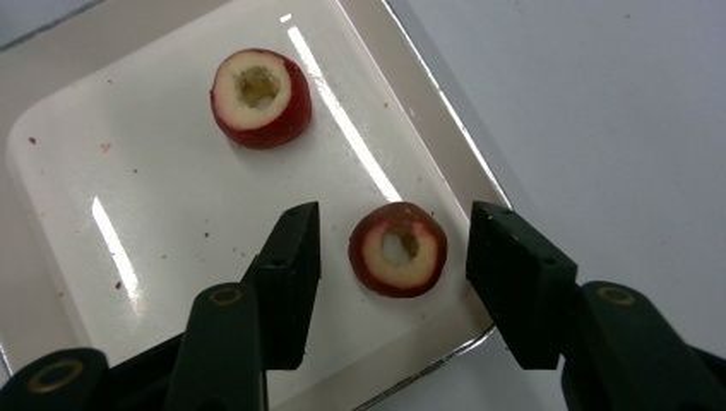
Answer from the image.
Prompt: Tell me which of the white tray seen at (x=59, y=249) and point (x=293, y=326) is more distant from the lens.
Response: white tray seen at (x=59, y=249)

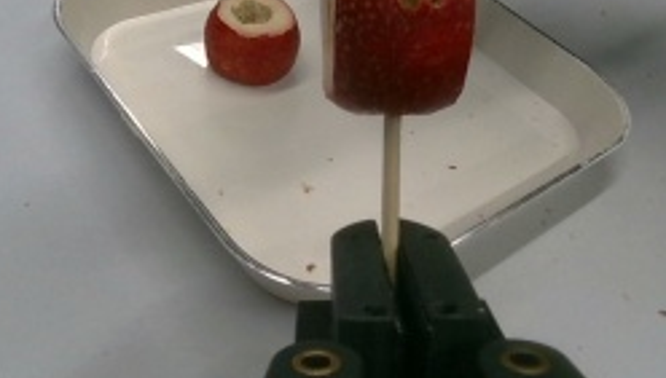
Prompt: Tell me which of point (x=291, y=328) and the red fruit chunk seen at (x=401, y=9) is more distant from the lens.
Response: point (x=291, y=328)

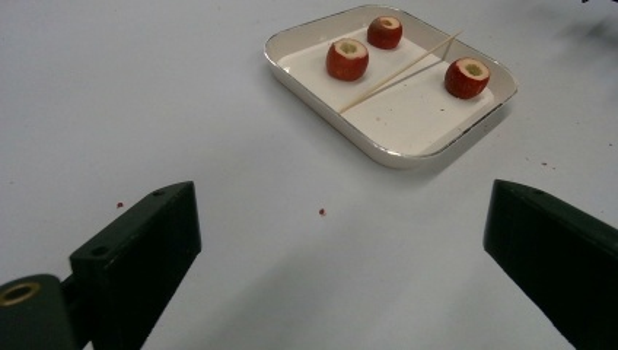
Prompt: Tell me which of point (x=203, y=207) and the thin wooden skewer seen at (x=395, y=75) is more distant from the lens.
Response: thin wooden skewer seen at (x=395, y=75)

